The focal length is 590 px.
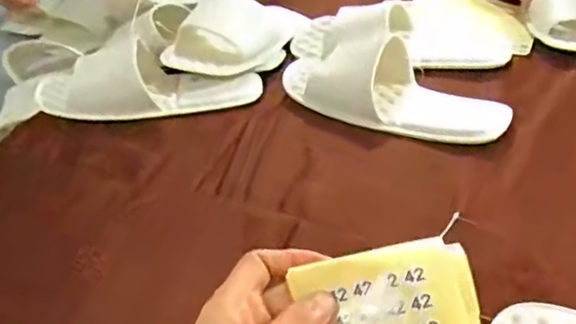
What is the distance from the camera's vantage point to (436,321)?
288 mm

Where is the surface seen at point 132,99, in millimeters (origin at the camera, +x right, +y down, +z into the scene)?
(-155, -61, 627)

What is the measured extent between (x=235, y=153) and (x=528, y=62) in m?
0.363

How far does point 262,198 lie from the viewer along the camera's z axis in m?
0.523

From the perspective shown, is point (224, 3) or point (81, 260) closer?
point (81, 260)

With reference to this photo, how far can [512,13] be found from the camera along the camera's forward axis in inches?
31.03

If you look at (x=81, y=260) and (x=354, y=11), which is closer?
(x=81, y=260)

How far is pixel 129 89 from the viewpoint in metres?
0.628

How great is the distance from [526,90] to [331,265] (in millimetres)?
424

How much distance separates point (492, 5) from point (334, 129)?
0.352 m

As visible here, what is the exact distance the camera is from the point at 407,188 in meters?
0.518

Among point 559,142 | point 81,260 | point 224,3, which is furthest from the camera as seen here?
point 224,3

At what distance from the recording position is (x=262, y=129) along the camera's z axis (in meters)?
0.615

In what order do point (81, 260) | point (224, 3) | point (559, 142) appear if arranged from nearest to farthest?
point (559, 142) → point (81, 260) → point (224, 3)

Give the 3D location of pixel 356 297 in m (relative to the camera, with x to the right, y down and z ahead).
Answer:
(0.037, 0.072, 0.305)

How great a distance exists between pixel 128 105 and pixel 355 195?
0.261m

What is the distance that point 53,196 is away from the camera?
1.981ft

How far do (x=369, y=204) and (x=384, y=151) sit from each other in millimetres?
80

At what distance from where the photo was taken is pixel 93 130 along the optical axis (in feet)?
2.079

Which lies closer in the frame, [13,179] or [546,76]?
[13,179]

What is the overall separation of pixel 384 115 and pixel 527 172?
15.0cm

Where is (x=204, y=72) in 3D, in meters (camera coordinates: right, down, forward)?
(-0.091, -0.098, 0.690)

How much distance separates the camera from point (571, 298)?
1.353 feet
